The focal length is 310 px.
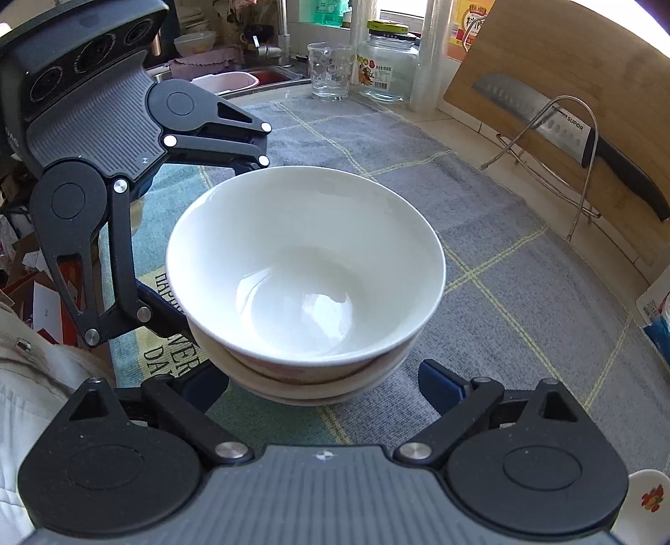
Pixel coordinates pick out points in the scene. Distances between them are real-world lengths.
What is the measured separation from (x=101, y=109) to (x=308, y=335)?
0.159m

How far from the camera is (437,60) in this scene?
37.6 centimetres

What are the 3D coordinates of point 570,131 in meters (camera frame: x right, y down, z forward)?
(0.278, -0.176, 0.235)

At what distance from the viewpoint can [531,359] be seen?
19.2cm

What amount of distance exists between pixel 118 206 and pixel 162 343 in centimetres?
10.3

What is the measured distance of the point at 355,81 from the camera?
0.480 m

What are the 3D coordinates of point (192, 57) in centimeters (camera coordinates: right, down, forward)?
(-45.9, -80.6, 80.2)

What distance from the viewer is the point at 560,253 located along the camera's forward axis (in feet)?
0.858

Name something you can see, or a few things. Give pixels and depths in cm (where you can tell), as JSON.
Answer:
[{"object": "cleaver", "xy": [548, 119], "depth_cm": 25.4}, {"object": "glass", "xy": [330, 71]}]

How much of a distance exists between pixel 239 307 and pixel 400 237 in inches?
3.01

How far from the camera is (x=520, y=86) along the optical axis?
0.269 metres

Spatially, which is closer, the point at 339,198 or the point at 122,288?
the point at 122,288

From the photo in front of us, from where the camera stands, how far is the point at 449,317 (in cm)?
21.3

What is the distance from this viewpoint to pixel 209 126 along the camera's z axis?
162mm

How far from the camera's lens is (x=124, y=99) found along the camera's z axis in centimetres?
12.1

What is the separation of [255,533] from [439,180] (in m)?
0.351

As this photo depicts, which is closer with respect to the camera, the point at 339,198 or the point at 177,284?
the point at 177,284

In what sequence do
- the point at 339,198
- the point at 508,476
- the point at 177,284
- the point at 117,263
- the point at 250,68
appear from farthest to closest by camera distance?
the point at 250,68, the point at 339,198, the point at 117,263, the point at 177,284, the point at 508,476
